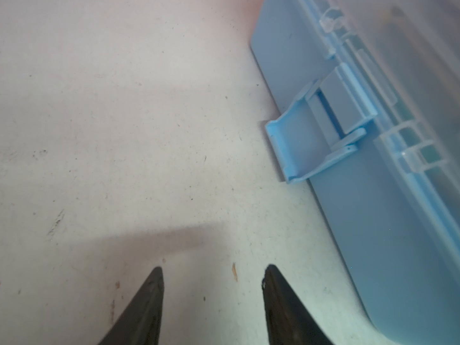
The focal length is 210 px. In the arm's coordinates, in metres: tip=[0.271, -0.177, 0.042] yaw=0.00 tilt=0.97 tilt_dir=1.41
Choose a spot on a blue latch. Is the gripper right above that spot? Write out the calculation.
Blue latch: pixel (311, 136)
Spot straight below the gripper: (197, 281)
Offset right in the picture ≈ 0.068 m
Offset up in the picture ≈ 0.080 m
Picture right, in the arm's axes = (cos(yaw), sin(yaw)) = (cos(0.00), sin(0.00)) = (1.000, 0.000)
Picture up, in the arm's axes = (-sin(yaw), cos(yaw)) = (0.000, 1.000)
Move = offset right * picture right + offset up * picture up = 0.068 * (1.000, 0.000) + 0.080 * (0.000, 1.000) = (0.068, 0.080) m
Goal = tip + move = (0.271, -0.177) + (0.068, 0.080) = (0.339, -0.097) m
Length of the move = sqrt(0.068^2 + 0.080^2) = 0.105 m
Lined up (within 0.02 m)? 0.105 >= 0.02, so no
